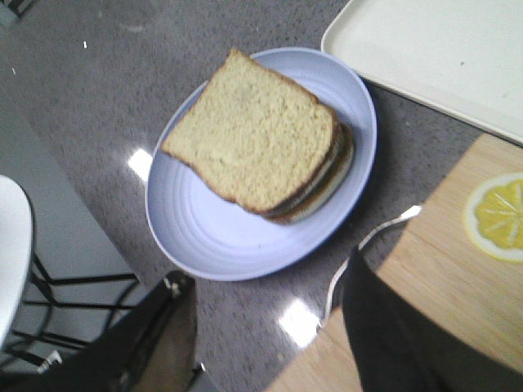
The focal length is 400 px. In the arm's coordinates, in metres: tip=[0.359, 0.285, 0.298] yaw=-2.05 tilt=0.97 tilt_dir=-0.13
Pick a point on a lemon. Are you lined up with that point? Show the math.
Lemon: pixel (493, 214)
Spot straight below the gripper: (401, 364)
Error right in the picture: about 0.074 m
Error up in the picture: about 0.077 m
Picture right, in the arm's axes = (cos(yaw), sin(yaw)) = (cos(-2.05), sin(-2.05)) = (-0.461, -0.887)
Picture up, in the arm's axes = (-sin(yaw), cos(yaw)) = (0.887, -0.461)
Move = error right * picture right + error up * picture up = 0.074 * (-0.461, -0.887) + 0.077 * (0.887, -0.461) = (0.034, -0.101) m
New position = tip + move = (0.359, 0.285) + (0.034, -0.101) = (0.393, 0.184) m
Distance to move = sqrt(0.034^2 + (-0.101)^2) = 0.107 m
Lined up (within 0.02 m)? 0.107 >= 0.02, so no
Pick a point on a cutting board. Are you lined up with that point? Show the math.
Cutting board: pixel (469, 291)
Spot straight below the gripper: (401, 364)
Error right in the picture: about 0.050 m
Error up in the picture: about 0.035 m
Picture right, in the arm's axes = (cos(yaw), sin(yaw)) = (cos(-2.05), sin(-2.05)) = (-0.461, -0.887)
Picture up, in the arm's axes = (-sin(yaw), cos(yaw)) = (0.887, -0.461)
Move = error right * picture right + error up * picture up = 0.050 * (-0.461, -0.887) + 0.035 * (0.887, -0.461) = (0.008, -0.060) m
New position = tip + move = (0.359, 0.285) + (0.008, -0.060) = (0.367, 0.225) m
Distance to move = sqrt(0.008^2 + (-0.060)^2) = 0.061 m
Lined up (within 0.02 m)? 0.061 >= 0.02, so no
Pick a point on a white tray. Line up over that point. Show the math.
White tray: pixel (449, 55)
Spot straight below the gripper: (401, 364)
Error right in the picture: about 0.082 m
Error up in the picture: about 0.217 m
Picture right, in the arm's axes = (cos(yaw), sin(yaw)) = (cos(-2.05), sin(-2.05)) = (-0.461, -0.887)
Picture up, in the arm's axes = (-sin(yaw), cos(yaw)) = (0.887, -0.461)
Move = error right * picture right + error up * picture up = 0.082 * (-0.461, -0.887) + 0.217 * (0.887, -0.461) = (0.155, -0.173) m
New position = tip + move = (0.359, 0.285) + (0.155, -0.173) = (0.514, 0.112) m
Distance to move = sqrt(0.155^2 + (-0.173)^2) = 0.232 m
Already lined up (within 0.02 m)? 0.232 >= 0.02, so no
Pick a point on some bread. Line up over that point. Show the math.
Bread: pixel (258, 138)
Spot straight below the gripper: (401, 364)
Error right in the picture: about -0.064 m
Error up in the picture: about 0.160 m
Picture right, in the arm's axes = (cos(yaw), sin(yaw)) = (cos(-2.05), sin(-2.05)) = (-0.461, -0.887)
Picture up, in the arm's axes = (-sin(yaw), cos(yaw)) = (0.887, -0.461)
Move = error right * picture right + error up * picture up = -0.064 * (-0.461, -0.887) + 0.160 * (0.887, -0.461) = (0.171, -0.017) m
New position = tip + move = (0.359, 0.285) + (0.171, -0.017) = (0.530, 0.268) m
Distance to move = sqrt(0.171^2 + (-0.017)^2) = 0.172 m
Already lined up (within 0.02 m)? 0.172 >= 0.02, so no
